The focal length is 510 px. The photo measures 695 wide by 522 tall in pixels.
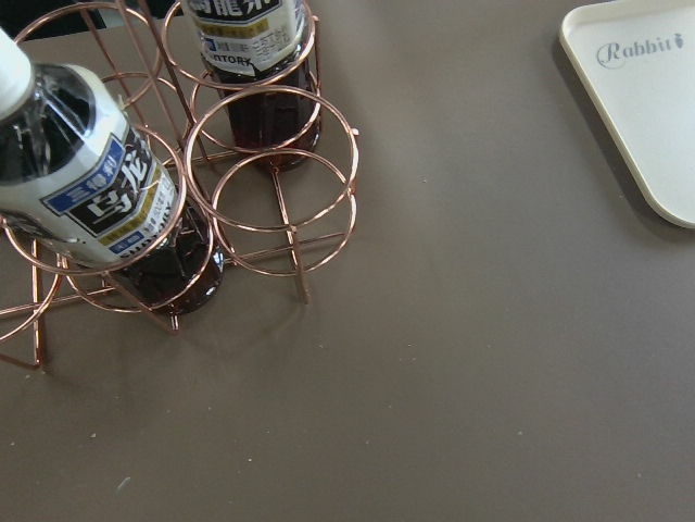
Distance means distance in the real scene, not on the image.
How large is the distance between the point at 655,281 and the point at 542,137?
0.137 metres

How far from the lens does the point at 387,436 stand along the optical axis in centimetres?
31.3

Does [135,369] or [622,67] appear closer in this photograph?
[135,369]

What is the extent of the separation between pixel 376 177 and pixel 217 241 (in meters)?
0.136

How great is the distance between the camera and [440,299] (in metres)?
0.348

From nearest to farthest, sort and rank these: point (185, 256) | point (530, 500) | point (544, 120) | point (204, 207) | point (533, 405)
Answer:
1. point (204, 207)
2. point (185, 256)
3. point (530, 500)
4. point (533, 405)
5. point (544, 120)

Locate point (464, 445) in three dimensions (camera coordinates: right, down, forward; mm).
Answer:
(72, 112, 311)

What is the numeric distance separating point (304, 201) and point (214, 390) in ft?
0.484

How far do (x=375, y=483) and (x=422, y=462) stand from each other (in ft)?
0.103

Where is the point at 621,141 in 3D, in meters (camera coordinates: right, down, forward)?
(0.211, -0.094, 0.389)

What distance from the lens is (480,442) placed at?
31.2 centimetres

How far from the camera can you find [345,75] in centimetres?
42.3

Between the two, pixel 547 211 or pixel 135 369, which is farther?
pixel 547 211

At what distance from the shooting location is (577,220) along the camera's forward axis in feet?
1.225

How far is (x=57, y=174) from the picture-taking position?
174 mm

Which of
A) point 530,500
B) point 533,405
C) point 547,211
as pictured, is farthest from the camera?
point 547,211

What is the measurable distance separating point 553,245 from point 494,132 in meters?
0.104

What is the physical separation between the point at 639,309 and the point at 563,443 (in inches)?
4.32

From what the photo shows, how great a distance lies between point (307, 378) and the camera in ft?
1.067

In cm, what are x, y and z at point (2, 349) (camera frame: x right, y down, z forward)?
(-22.6, 5.6, 32.9)

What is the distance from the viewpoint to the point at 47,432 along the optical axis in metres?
0.309

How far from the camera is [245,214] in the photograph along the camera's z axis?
0.370 m

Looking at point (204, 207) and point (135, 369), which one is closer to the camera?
point (204, 207)
